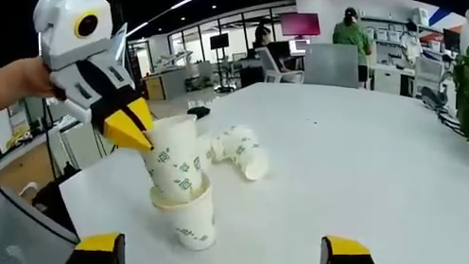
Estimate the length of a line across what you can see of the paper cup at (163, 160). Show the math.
Actual size ≈ 5.5 cm
Edge pixels: (145, 163), (198, 156)
Size in the image = √((198 - 145)² + (163 - 156)²) = 53 px
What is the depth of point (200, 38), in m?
5.220
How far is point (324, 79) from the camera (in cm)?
133.8
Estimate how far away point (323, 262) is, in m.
0.081
